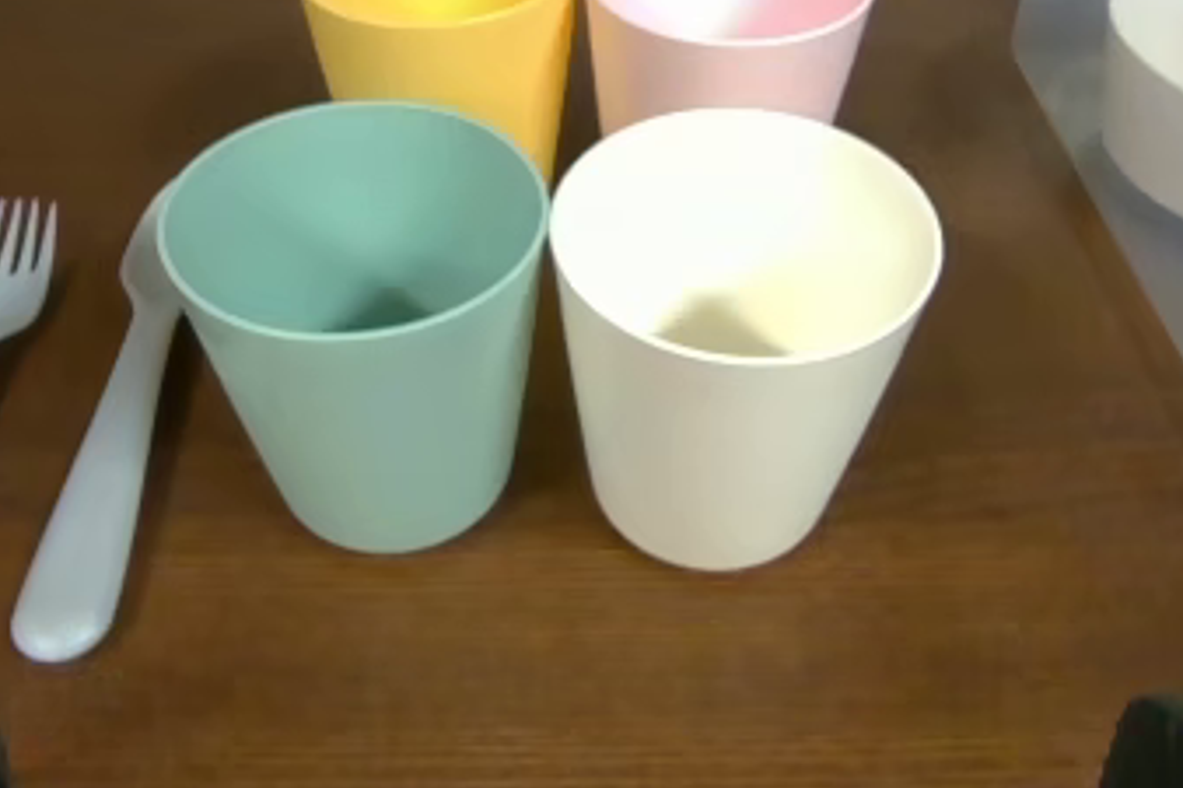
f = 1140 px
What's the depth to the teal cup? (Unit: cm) Its depth is about 27.0 centimetres.
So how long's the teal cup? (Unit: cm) It comes to about 9.9 centimetres.
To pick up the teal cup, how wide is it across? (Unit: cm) Just about 6.7 centimetres.
